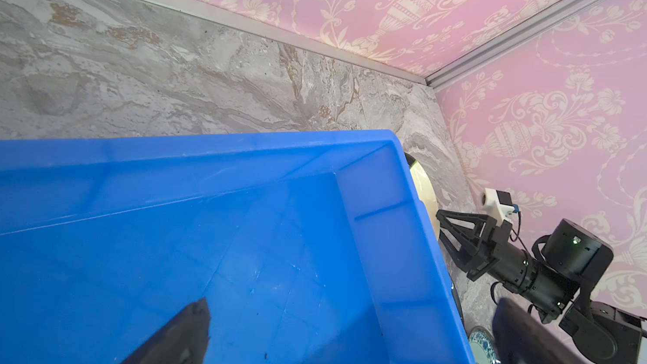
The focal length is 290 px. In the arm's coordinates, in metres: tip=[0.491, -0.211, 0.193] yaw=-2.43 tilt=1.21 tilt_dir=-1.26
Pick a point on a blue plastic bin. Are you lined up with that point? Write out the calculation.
Blue plastic bin: at (88, 234)
Spot straight below the gripper: (167, 330)
Offset right in the image ≈ -0.060 m
Offset up in the image ≈ 0.047 m
Image right, in the arm's axes = (cos(yaw), sin(yaw)) = (cos(-2.43), sin(-2.43)) = (-0.757, -0.653)
Image up, in the arm's axes = (-sin(yaw), cos(yaw)) = (0.653, -0.757)
Move = offset right * image right + offset up * image up = -0.060 * (-0.757, -0.653) + 0.047 * (0.653, -0.757) = (0.076, 0.004) m
Goal = tip + move = (0.491, -0.211) + (0.076, 0.004) = (0.567, -0.207) m
Distance to move = sqrt(0.076^2 + 0.004^2) = 0.076 m
Lined up (within 0.02 m)? 0.076 >= 0.02, so no
